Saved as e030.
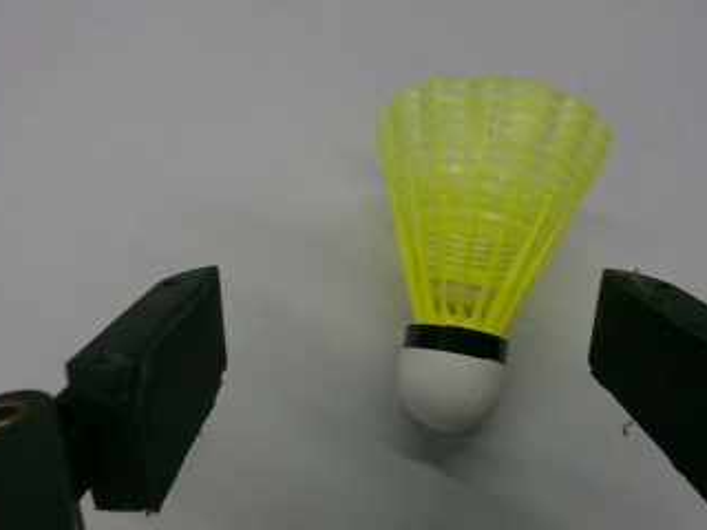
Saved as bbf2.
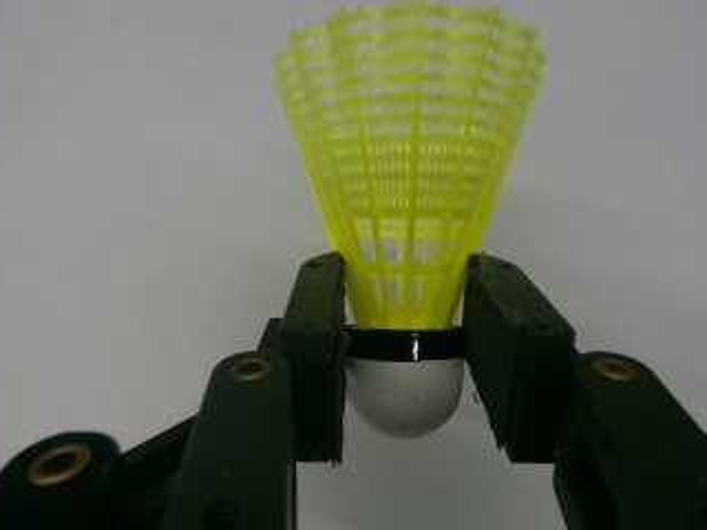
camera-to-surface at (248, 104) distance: 208 millimetres
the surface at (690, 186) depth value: 183 millimetres
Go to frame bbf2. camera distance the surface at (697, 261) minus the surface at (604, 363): 100 millimetres
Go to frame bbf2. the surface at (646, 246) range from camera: 173 millimetres
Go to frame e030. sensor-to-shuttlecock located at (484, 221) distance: 115 millimetres
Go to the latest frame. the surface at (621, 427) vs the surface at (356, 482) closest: the surface at (621, 427)
